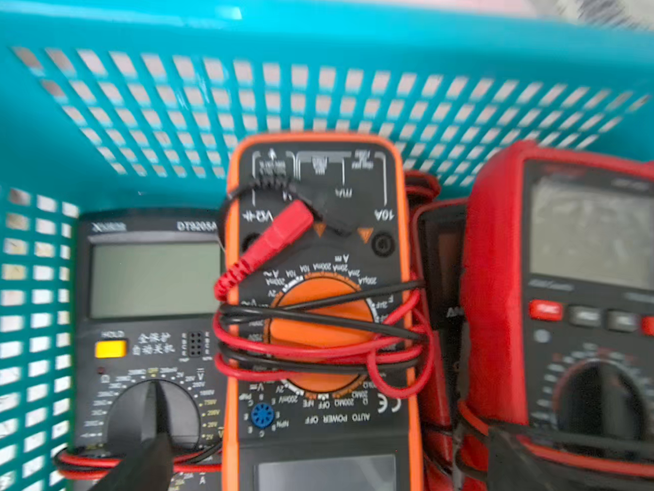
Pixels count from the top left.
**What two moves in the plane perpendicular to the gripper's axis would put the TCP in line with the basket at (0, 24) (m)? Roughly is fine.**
Left 0.10 m and up 0.10 m

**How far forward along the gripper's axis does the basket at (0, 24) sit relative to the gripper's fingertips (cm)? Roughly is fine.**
About 6 cm

